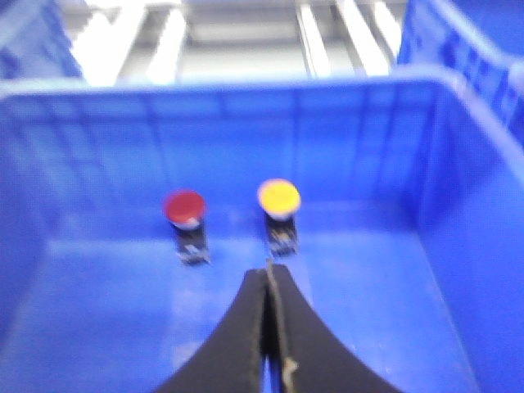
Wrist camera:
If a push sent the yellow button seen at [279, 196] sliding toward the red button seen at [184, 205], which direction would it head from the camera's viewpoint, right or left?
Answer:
Left
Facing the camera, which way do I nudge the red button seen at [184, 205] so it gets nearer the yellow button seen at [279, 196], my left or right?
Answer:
Left
